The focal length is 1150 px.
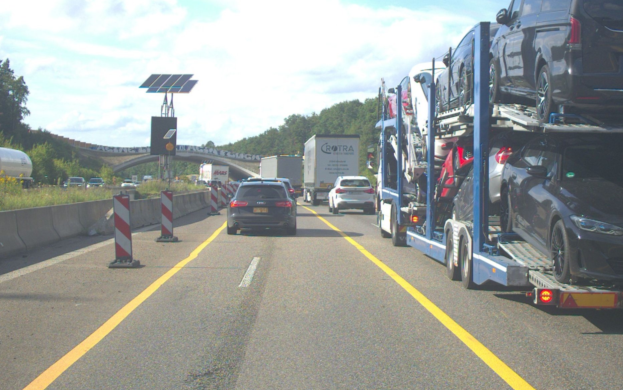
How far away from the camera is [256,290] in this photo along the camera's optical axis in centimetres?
1544

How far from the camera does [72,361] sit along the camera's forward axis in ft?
30.9

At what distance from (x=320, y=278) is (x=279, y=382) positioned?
8.92 meters

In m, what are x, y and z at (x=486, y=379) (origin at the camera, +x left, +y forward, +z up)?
(-1.34, 8.83, -1.41)

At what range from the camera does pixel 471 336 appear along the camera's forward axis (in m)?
11.3

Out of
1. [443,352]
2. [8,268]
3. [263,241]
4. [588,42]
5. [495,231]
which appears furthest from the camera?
[263,241]

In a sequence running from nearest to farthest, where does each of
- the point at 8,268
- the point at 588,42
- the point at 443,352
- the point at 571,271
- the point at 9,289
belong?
the point at 443,352 < the point at 588,42 < the point at 571,271 < the point at 9,289 < the point at 8,268

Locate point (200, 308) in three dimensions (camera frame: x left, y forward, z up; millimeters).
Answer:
(1276, 13208, -1299)

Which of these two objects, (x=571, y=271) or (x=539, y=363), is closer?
(x=539, y=363)

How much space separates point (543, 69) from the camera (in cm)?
1431

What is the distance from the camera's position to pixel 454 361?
966cm

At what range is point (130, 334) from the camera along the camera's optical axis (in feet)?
36.3

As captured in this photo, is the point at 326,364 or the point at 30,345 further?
the point at 30,345

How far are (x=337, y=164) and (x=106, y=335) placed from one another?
54.0m

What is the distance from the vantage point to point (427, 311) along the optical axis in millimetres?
13251

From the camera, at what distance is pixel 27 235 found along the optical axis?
76.1ft

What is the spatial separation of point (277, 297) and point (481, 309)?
2.69 meters

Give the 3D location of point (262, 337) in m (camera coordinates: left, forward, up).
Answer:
(0.47, 11.03, -1.36)

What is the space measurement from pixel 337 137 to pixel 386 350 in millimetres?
55114

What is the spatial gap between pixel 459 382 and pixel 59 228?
18916 millimetres

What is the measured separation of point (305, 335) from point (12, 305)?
415cm

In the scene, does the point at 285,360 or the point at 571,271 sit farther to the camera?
the point at 571,271

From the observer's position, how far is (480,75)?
17.4m
